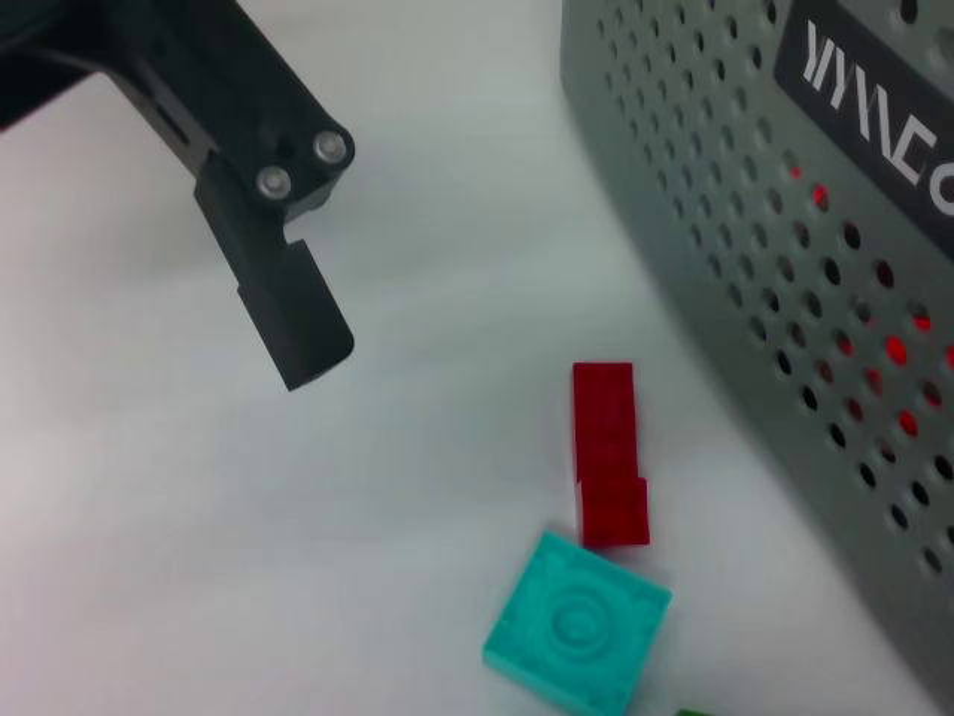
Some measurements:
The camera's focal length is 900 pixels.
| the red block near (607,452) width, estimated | 1.5 cm |
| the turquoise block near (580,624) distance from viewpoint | 19.8 cm |
